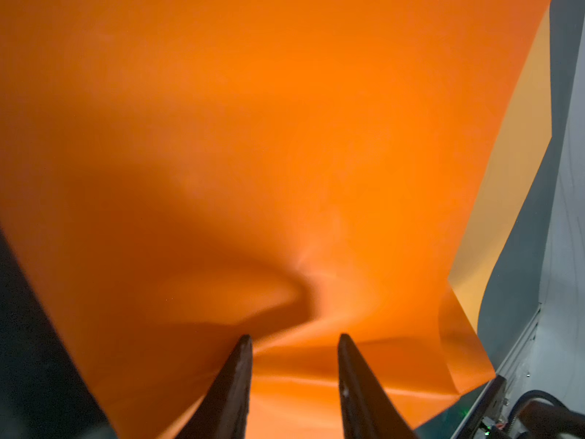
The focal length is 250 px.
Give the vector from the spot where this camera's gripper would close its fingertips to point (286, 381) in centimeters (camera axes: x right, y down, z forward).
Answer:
(-0.3, 1.8, 1.5)

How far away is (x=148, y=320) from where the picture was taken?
80 mm

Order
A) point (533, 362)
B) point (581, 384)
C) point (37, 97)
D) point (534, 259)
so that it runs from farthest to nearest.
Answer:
point (533, 362)
point (581, 384)
point (534, 259)
point (37, 97)

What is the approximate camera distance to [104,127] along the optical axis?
0.060 metres

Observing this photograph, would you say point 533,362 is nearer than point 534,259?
No

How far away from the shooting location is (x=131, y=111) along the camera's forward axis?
0.201ft

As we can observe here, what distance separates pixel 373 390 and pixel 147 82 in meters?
0.096

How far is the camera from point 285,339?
111mm

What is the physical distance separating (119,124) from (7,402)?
0.072m

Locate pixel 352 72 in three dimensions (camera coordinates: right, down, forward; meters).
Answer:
(0.020, -0.045, 0.080)

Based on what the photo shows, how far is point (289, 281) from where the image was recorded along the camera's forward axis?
0.106 m

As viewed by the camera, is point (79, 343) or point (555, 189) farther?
point (555, 189)

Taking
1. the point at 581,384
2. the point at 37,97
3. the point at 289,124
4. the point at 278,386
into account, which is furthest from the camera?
the point at 581,384

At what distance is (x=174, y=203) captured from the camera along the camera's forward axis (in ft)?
0.244

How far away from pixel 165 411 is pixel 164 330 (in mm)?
29

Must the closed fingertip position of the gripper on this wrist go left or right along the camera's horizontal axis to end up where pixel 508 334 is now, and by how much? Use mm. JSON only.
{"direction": "right", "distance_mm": 321}

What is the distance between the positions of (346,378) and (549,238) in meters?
0.562

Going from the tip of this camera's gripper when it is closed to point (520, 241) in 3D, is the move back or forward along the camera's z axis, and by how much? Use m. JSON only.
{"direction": "forward", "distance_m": 0.214}

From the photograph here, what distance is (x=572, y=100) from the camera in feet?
1.149

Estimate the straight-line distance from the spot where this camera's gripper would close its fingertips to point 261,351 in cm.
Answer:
1.7

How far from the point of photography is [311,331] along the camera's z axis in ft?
0.386

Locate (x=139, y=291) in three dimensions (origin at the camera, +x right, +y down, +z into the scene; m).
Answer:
(-0.047, 0.020, 0.076)

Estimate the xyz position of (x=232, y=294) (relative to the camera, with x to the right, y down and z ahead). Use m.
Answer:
(-0.022, 0.026, 0.094)

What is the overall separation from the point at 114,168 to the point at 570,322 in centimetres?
68.9

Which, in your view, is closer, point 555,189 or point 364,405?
point 364,405

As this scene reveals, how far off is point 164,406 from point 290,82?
0.110 m

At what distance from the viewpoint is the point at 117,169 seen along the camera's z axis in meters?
0.065
